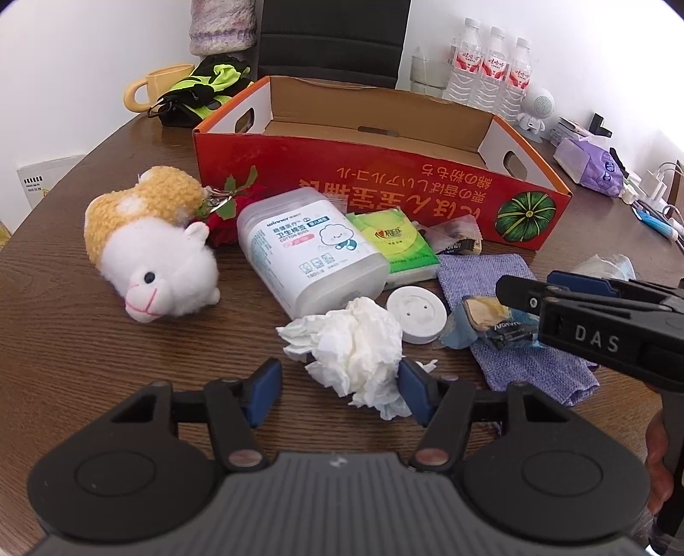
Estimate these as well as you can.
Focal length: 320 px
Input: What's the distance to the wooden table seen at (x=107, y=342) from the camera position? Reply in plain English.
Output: From the lens, the wooden table seen at (x=107, y=342) is about 164 mm away.
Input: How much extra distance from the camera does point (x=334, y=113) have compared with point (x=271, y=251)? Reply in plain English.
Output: The front-to-back separation from point (x=271, y=251) back to point (x=334, y=113) is 210 mm.
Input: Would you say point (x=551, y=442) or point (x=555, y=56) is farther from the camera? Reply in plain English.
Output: Comparing point (x=551, y=442) with point (x=555, y=56), the object at greater depth is point (x=555, y=56).
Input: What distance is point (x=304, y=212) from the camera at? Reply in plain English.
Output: From where the picture was taken, point (x=304, y=212) is about 194 mm away.
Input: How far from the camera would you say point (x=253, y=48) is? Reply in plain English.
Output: The scene depth at point (x=253, y=48) is 466 mm.
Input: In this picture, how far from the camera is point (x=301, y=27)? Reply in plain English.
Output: Relative to the camera, point (x=301, y=27) sits at a depth of 414 mm.
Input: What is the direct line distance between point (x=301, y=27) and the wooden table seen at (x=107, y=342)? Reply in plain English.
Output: The segment joining point (x=301, y=27) and the wooden table seen at (x=107, y=342) has a length of 550 mm.
